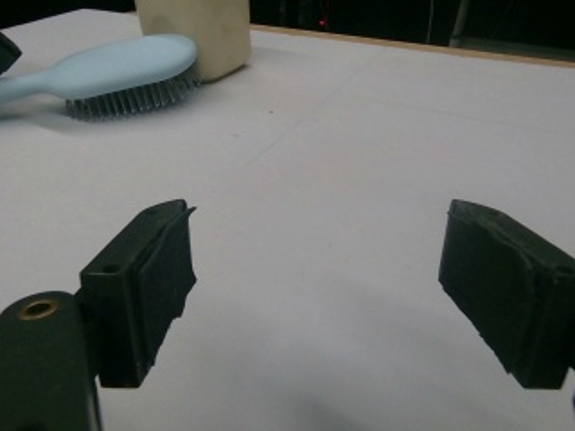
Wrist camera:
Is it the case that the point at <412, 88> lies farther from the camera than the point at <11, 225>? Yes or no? Yes
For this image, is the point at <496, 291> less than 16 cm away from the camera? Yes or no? Yes
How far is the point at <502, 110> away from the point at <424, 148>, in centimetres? 9
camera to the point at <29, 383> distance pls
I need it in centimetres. 5
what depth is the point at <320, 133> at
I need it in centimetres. 28
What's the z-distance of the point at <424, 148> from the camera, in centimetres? 26
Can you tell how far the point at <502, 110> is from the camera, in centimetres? 30
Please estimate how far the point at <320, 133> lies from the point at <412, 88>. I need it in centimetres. 11
